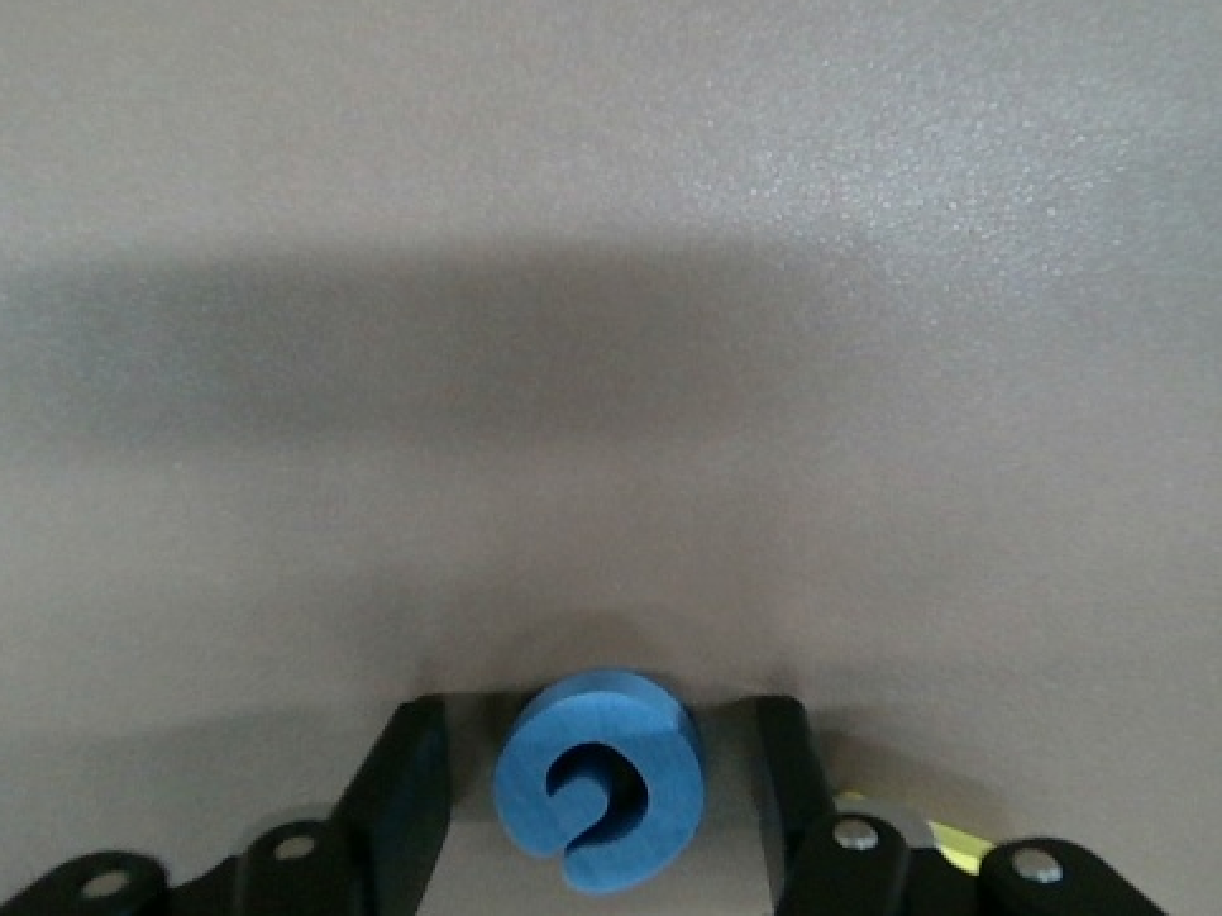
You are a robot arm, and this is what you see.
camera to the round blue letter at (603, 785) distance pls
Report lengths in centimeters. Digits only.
14.8
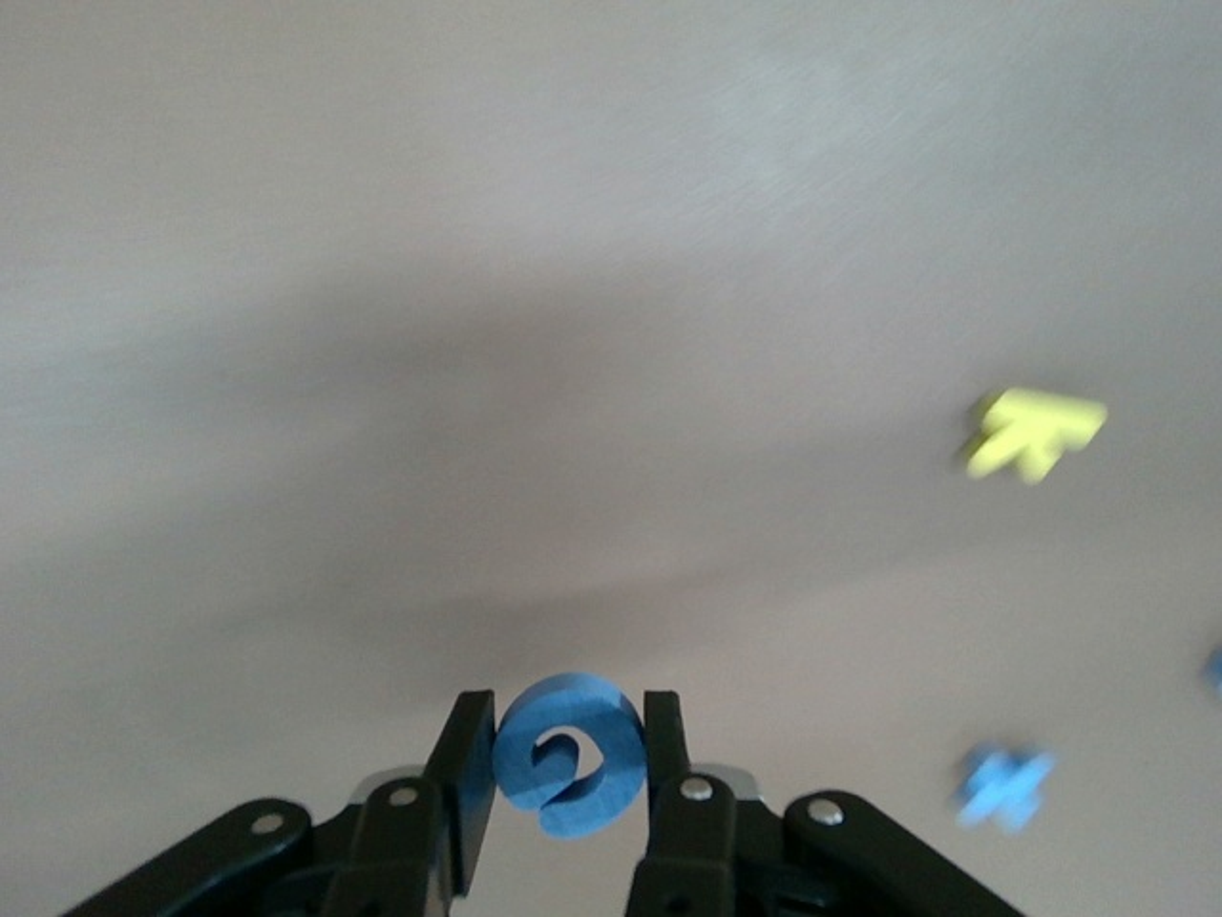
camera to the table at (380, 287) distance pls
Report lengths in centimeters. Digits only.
20.6
